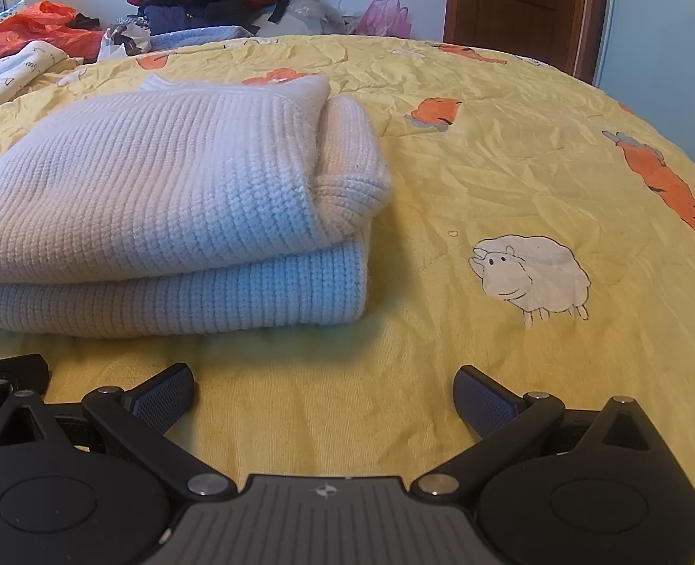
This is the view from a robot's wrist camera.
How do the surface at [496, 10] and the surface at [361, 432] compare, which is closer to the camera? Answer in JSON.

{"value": "surface at [361, 432]"}

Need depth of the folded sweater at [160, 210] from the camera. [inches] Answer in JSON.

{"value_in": 4.9}

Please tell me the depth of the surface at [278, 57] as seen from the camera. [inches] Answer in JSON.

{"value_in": 20.6}

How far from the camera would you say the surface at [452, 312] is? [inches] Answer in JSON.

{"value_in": 6.8}

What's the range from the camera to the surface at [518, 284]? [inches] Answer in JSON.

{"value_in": 7.3}

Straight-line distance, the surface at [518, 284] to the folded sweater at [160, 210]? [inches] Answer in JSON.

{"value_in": 6.5}

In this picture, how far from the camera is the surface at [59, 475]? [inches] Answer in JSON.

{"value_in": 1.8}

